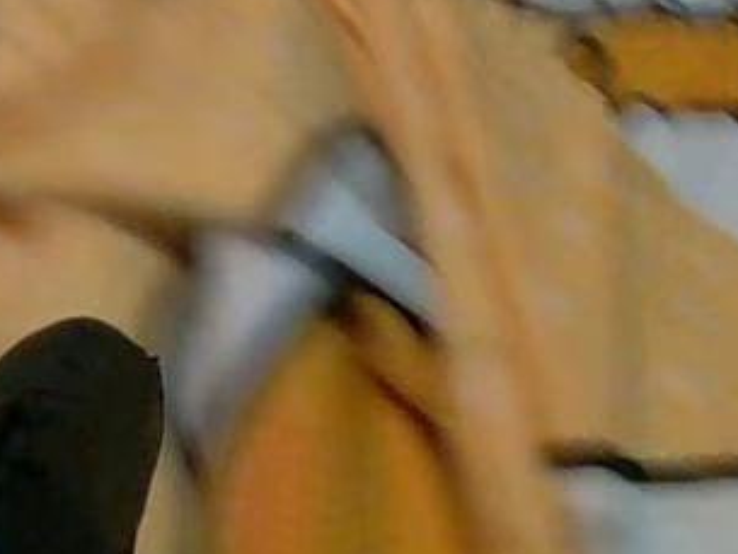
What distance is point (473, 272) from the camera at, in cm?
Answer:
approximately 24.2 centimetres
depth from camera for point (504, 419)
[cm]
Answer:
approximately 22.1 centimetres
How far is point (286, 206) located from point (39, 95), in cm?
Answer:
approximately 10.1 centimetres
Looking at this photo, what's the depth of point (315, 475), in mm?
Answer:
approximately 208 millimetres
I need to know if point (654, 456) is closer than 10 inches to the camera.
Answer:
yes
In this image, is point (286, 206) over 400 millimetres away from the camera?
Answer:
no
